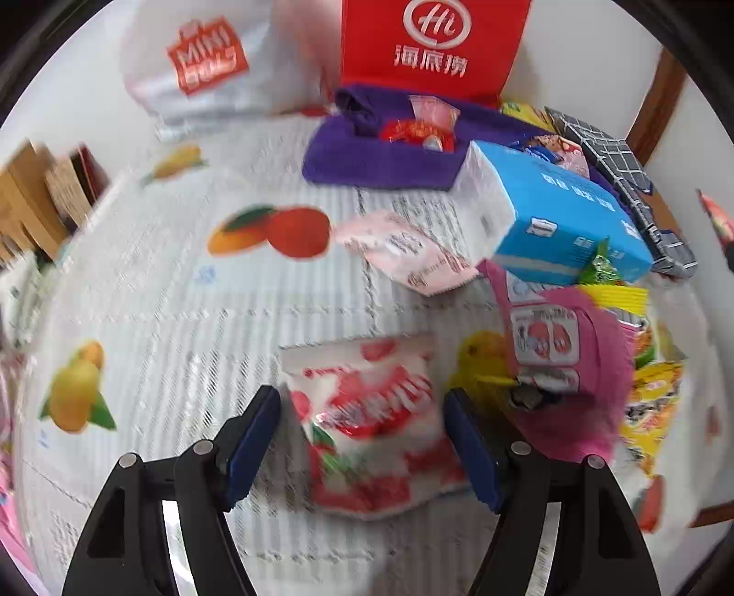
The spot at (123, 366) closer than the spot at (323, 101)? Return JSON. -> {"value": true}
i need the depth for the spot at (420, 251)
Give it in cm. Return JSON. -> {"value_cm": 14.7}
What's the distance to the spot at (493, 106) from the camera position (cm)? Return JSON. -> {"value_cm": 28.7}
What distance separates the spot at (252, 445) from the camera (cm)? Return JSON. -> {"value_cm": 8.3}
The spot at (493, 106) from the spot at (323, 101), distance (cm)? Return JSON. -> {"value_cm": 24.3}
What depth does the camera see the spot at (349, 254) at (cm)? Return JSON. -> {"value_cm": 16.6}
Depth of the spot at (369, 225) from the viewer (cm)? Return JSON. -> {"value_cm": 15.6}
